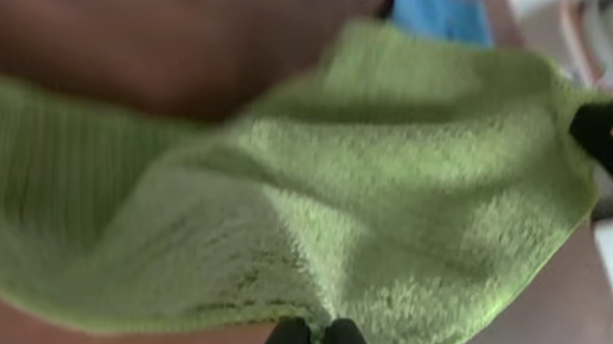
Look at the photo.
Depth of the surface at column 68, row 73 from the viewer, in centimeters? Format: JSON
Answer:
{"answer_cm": 30.7}
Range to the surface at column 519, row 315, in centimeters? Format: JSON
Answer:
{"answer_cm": 62.7}
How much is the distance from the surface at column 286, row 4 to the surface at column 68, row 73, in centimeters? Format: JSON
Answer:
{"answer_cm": 21.6}
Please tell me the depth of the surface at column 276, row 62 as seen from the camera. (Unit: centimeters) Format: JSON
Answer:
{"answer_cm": 43.8}
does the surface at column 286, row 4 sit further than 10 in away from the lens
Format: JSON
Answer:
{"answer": true}
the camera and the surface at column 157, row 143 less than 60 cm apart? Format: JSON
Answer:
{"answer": true}
